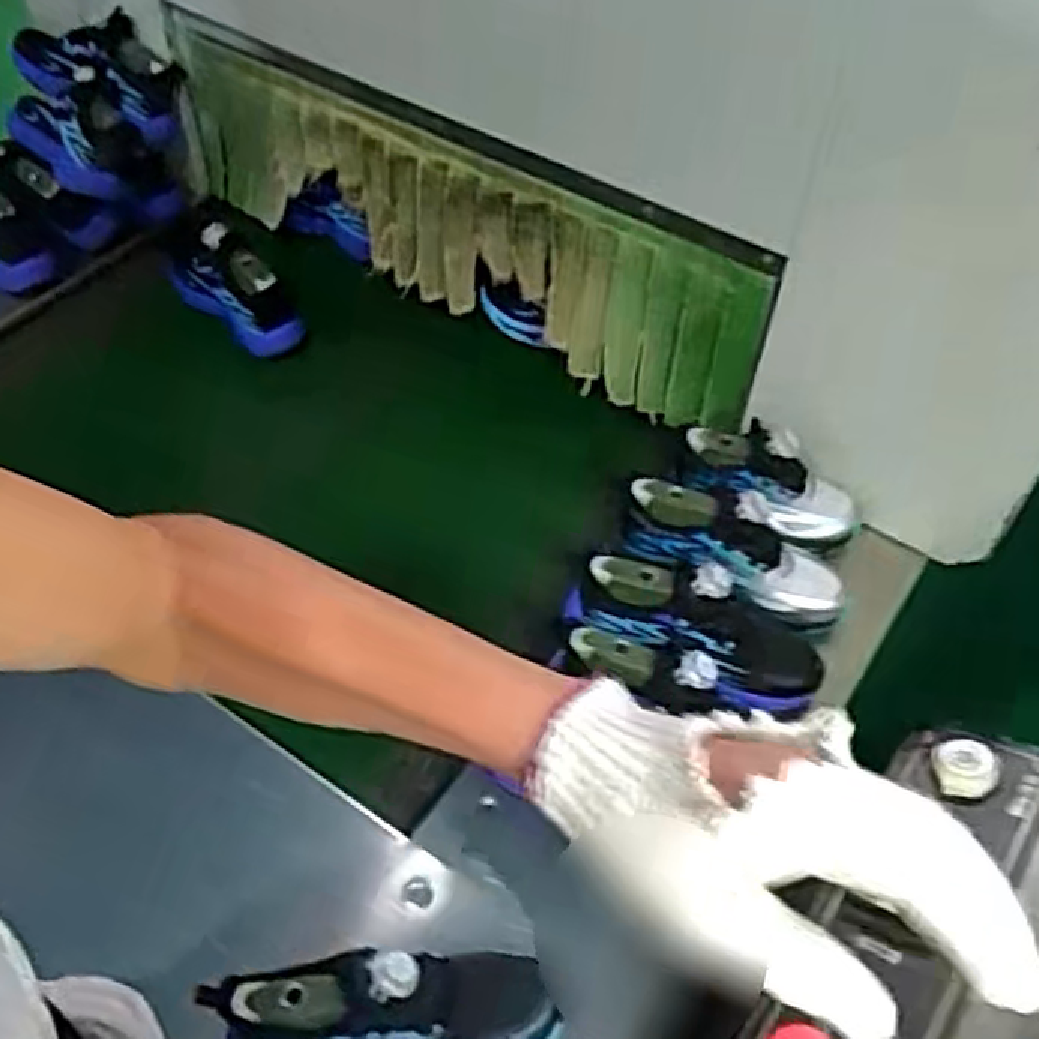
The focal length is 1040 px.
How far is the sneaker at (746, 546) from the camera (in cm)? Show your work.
Opposite edges: (629, 504), (843, 602)
True size across the view ≈ 21.7 cm
Size in pixels = √((843 - 629)² + (602 - 504)²) = 235 px
Distance from the camera = focal length · true size / size in pixels = 1040 · 21.7 / 235 = 96.0 cm
